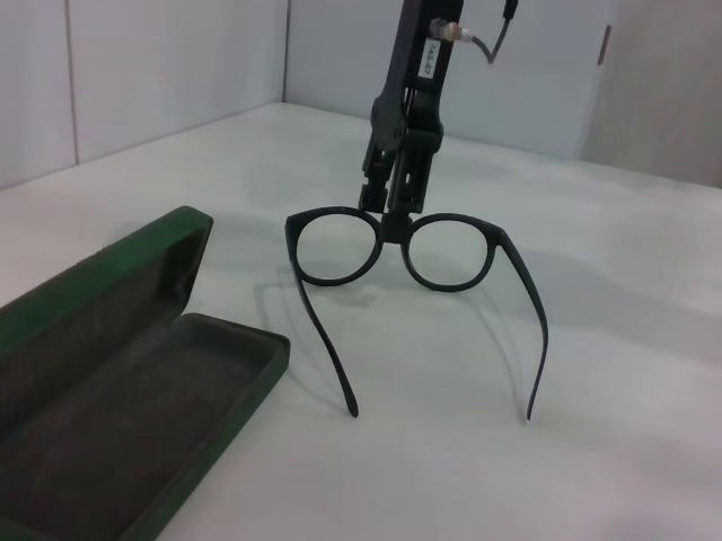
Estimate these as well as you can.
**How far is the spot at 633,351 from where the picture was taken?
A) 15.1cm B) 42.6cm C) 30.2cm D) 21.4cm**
B

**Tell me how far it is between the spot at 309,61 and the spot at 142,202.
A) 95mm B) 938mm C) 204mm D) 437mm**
D

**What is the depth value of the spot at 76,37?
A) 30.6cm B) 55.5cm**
B

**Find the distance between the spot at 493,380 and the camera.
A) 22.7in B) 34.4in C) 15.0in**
C

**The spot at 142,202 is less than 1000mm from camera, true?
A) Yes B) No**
A

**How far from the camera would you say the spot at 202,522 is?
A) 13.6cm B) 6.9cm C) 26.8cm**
C

